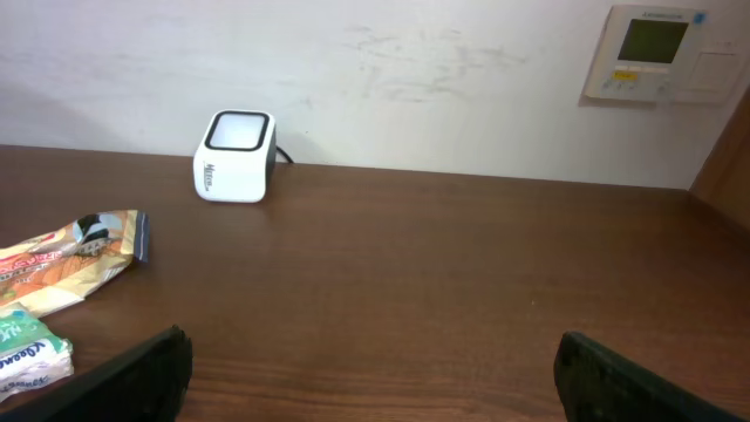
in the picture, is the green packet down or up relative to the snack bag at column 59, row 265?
down

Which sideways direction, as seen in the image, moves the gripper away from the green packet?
right

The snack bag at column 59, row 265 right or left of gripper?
left

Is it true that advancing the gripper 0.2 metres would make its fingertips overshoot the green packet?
yes

